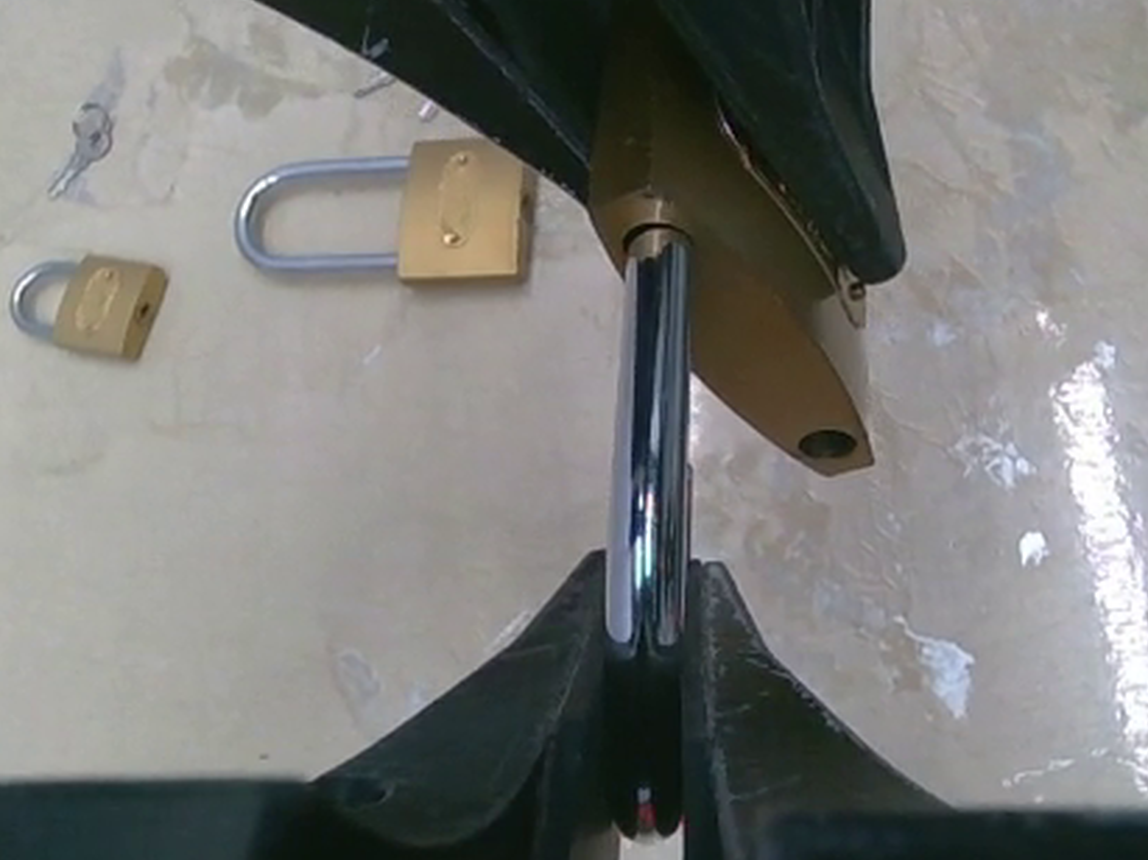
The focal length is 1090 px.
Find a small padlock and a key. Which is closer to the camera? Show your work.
Small padlock: pixel (115, 297), depth: about 40.1 cm
Key: pixel (96, 121), depth: about 44.3 cm
Depths: 40.1 < 44.3
Answer: small padlock
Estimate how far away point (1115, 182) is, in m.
0.38
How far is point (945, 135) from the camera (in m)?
0.39
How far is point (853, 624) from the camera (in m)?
0.34
